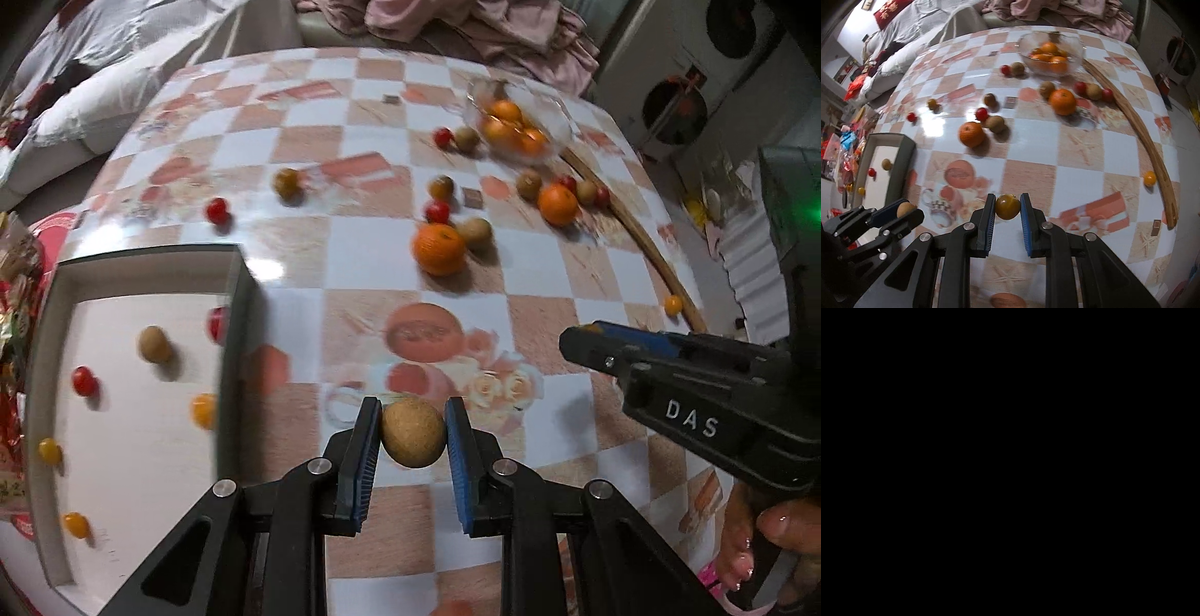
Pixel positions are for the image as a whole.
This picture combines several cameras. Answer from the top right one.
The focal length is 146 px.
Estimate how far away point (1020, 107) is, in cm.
21.2
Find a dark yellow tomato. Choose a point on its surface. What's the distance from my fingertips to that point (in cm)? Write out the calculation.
Where the fingertips would meet: pixel (1007, 201), depth ≈ 12.9 cm
Dark yellow tomato: pixel (1007, 206), depth ≈ 11.0 cm
Ahead = object depth − fingertip depth = 11.0 − 12.9 = -1.9 cm
Right of the fingertips ≈ 0.0 cm
Down from the fingertips ≈ -0.2 cm
Straight-line distance = √(ahead² + right² + down²) = √((-1.9)² + 0.0² + (-0.2)²) = 1.9 cm
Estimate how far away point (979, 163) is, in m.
0.199
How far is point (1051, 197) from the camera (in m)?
0.166
